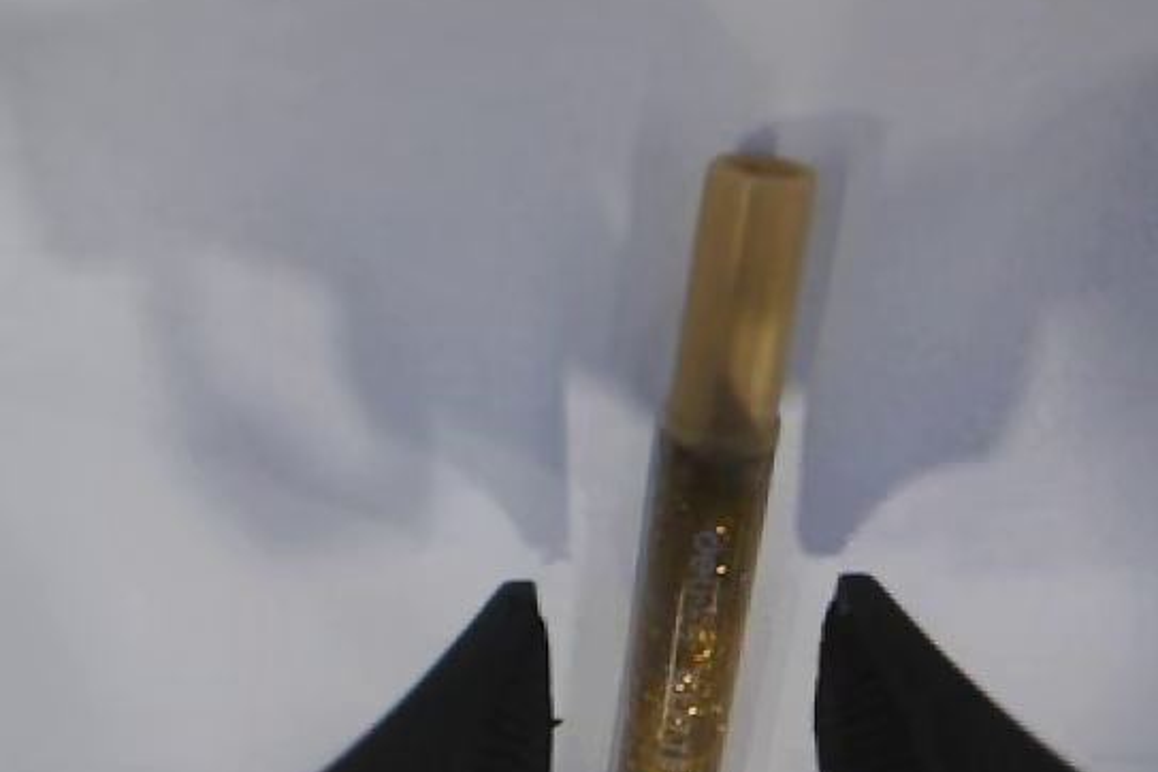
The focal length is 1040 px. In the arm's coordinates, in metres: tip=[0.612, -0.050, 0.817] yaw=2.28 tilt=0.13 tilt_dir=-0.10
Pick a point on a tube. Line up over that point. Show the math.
Tube: pixel (704, 559)
Going straight down, the gripper lands at: (680, 576)
Gap right in the picture ≈ 0.003 m
Gap up in the picture ≈ 0.003 m
Picture right, in the arm's axes = (cos(yaw), sin(yaw)) = (cos(2.28), sin(2.28)) = (-0.651, 0.759)
Picture up, in the arm's axes = (-sin(yaw), cos(yaw)) = (-0.759, -0.651)
Move = gap right × picture right + gap up × picture up = 0.003 × (-0.651, 0.759) + 0.003 × (-0.759, -0.651) = (-0.004, 0.000) m
Target = tip + move = (0.612, -0.050) + (-0.004, 0.000) = (0.608, -0.050) m
Length of the move = √((-0.004)² + 0.000²) = 0.004 m
Lined up already (within 0.02 m)? 0.004 < 0.02, so yes
